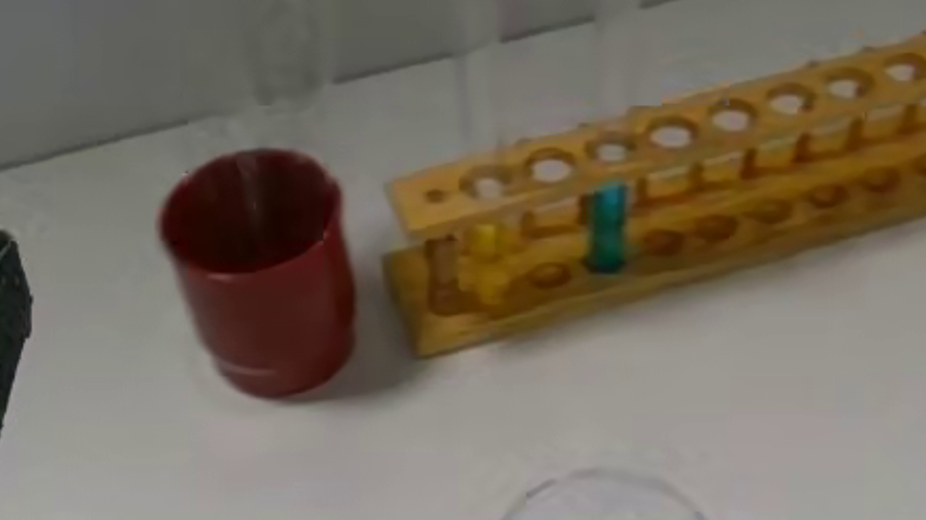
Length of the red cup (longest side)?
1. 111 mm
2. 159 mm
1.
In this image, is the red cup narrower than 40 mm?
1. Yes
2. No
2.
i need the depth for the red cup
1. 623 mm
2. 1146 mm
1.
